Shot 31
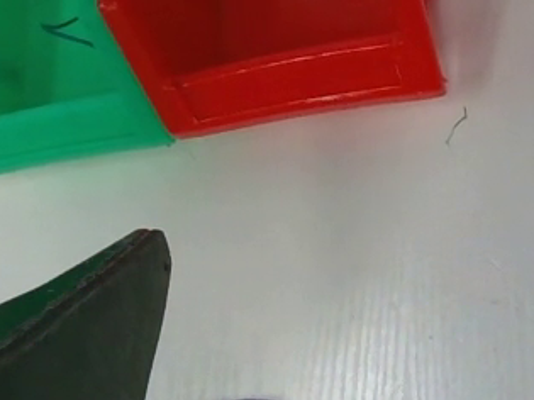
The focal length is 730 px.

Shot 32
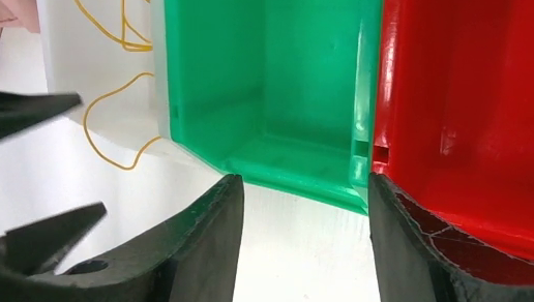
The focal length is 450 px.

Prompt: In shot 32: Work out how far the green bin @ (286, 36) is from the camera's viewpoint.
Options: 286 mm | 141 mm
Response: 286 mm

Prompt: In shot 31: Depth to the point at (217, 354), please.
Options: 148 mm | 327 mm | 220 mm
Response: 327 mm

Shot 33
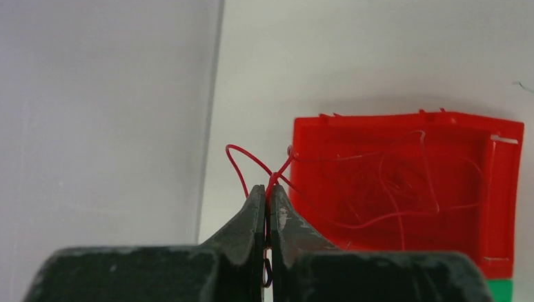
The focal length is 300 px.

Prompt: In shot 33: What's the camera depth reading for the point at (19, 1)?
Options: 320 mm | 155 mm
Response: 320 mm

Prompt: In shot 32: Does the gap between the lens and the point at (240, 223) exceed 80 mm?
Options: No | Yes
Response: Yes

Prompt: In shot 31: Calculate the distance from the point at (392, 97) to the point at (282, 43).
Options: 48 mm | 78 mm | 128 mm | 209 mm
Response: 78 mm

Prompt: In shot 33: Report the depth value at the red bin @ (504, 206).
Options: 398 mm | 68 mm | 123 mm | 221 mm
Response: 221 mm

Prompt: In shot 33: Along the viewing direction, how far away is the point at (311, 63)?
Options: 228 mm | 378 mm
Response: 378 mm

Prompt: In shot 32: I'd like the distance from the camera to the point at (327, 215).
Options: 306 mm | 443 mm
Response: 306 mm

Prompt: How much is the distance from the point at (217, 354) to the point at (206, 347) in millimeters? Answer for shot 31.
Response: 7 mm

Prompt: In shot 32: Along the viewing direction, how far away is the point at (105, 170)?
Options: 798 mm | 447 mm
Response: 447 mm

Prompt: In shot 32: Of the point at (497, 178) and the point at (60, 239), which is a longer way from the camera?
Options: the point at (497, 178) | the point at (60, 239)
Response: the point at (60, 239)

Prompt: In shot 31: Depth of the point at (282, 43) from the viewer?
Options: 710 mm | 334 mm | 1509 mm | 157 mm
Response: 334 mm

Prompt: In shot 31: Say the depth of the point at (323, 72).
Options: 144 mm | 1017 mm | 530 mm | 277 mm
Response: 277 mm

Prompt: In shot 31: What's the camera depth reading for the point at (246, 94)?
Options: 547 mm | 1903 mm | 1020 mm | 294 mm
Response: 294 mm

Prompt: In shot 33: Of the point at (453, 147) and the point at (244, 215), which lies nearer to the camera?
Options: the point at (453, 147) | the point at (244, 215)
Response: the point at (244, 215)

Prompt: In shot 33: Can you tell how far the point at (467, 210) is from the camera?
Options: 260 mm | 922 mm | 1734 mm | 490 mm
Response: 260 mm

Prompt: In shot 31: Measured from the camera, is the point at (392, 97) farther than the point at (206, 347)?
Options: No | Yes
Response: No

